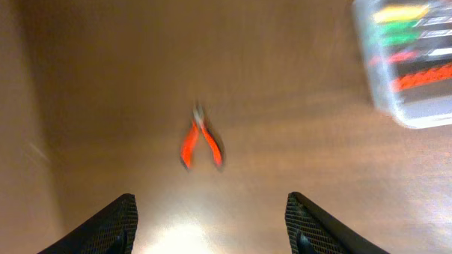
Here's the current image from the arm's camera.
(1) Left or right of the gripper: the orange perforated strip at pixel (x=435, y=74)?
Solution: Right!
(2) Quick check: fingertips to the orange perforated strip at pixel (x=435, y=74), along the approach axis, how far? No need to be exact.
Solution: Around 240 millimetres to go.
